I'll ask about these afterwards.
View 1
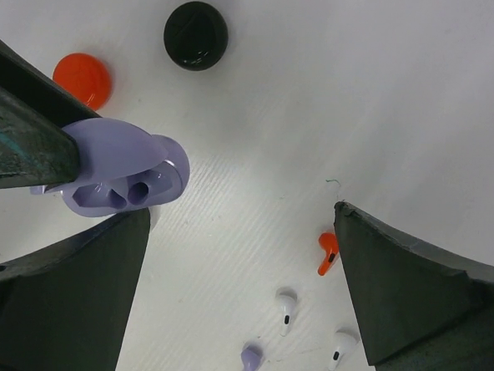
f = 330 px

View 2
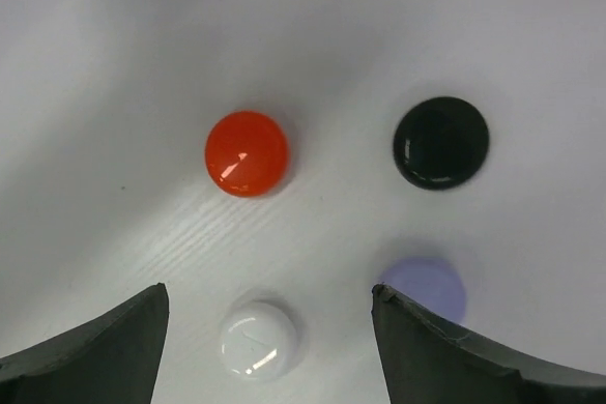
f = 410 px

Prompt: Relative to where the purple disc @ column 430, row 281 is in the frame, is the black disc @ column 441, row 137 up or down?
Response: up

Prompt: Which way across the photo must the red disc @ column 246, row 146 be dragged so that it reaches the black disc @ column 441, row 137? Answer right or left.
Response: right

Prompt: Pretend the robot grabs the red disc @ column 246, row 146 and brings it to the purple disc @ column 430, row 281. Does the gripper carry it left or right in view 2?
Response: right

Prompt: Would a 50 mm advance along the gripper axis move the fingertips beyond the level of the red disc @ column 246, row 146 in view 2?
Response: Nope

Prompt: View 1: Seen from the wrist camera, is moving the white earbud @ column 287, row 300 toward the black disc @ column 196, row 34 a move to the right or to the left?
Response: left

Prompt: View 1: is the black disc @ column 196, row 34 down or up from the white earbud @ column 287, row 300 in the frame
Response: up

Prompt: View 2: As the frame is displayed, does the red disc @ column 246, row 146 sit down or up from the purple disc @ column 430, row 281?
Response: up

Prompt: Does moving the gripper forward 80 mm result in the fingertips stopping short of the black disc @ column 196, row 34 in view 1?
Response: Yep

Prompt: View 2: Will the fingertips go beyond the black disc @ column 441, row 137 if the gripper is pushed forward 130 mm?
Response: Yep

